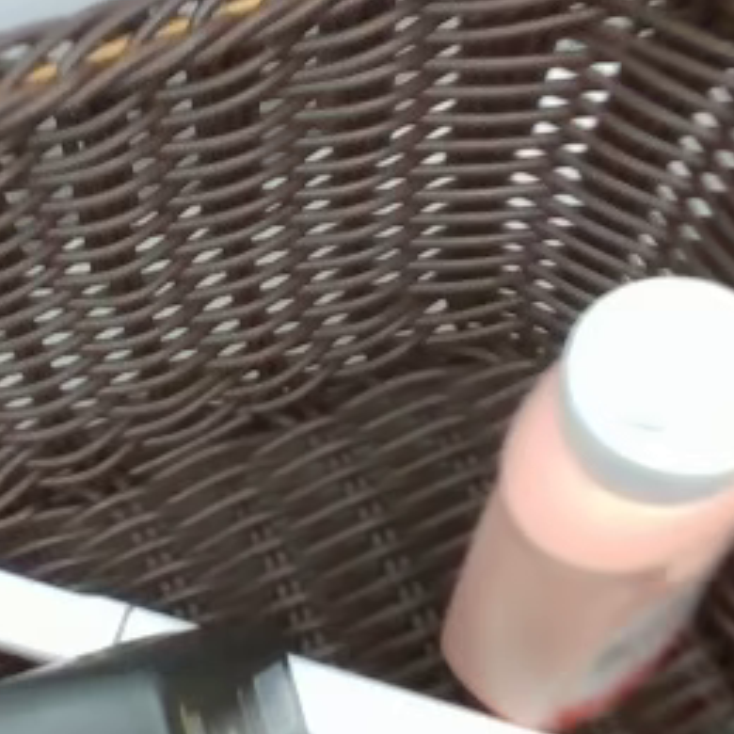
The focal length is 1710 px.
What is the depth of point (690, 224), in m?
0.307
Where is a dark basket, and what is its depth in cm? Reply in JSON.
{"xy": [165, 300], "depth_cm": 32.3}
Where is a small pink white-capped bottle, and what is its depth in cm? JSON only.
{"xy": [673, 419], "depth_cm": 22.2}
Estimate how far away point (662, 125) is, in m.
0.300
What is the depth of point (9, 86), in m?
0.279
